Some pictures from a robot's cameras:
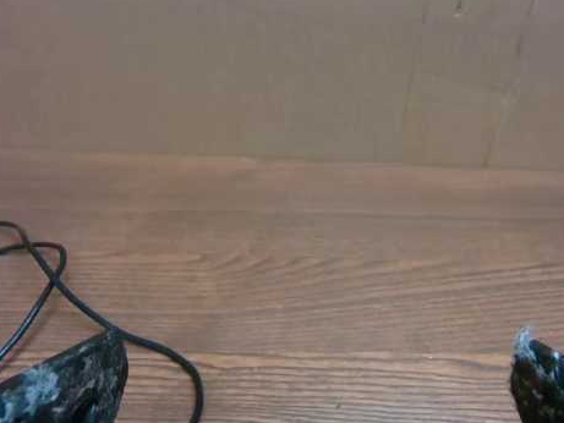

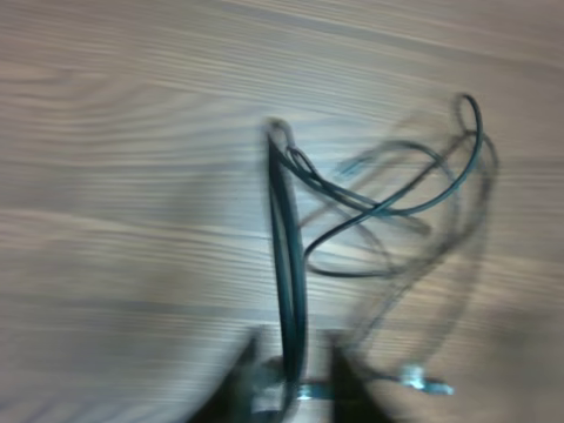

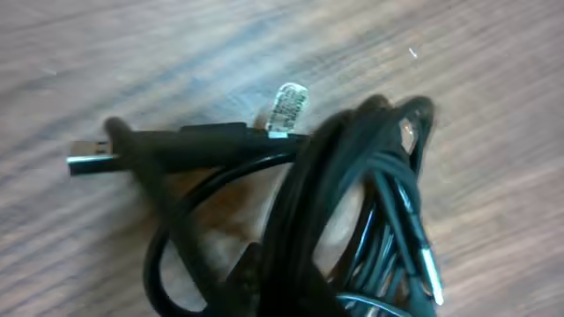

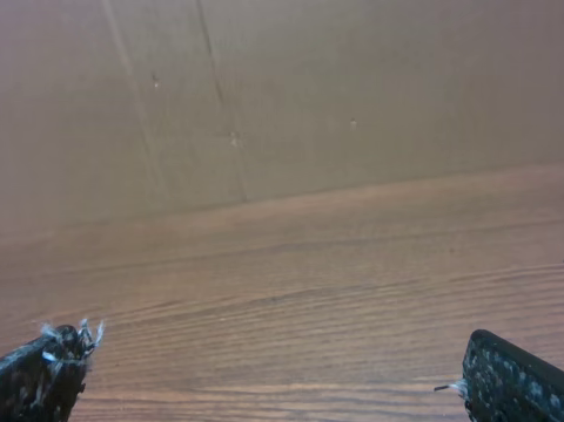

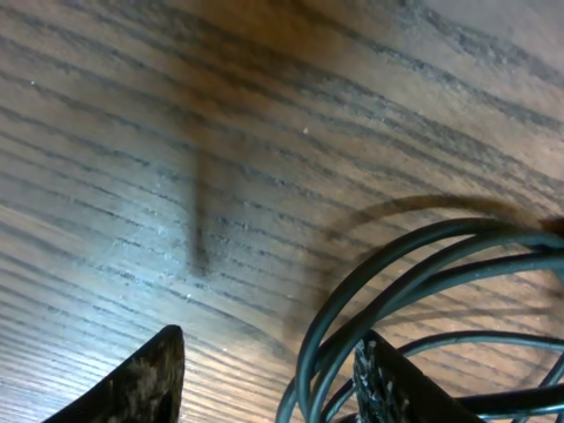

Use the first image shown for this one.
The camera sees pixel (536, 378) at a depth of 8.0 cm.
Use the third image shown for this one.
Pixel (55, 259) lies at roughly 11.5 cm from the camera.
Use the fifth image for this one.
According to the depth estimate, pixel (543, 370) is 14.0 cm from the camera.
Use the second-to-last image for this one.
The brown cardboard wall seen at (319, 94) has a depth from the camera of 57.1 cm.
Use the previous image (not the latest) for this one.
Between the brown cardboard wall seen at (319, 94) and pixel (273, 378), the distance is 41.0 cm.
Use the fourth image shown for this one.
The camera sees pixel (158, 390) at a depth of 32.8 cm.
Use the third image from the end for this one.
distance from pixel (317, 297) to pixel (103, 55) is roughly 12.4 cm
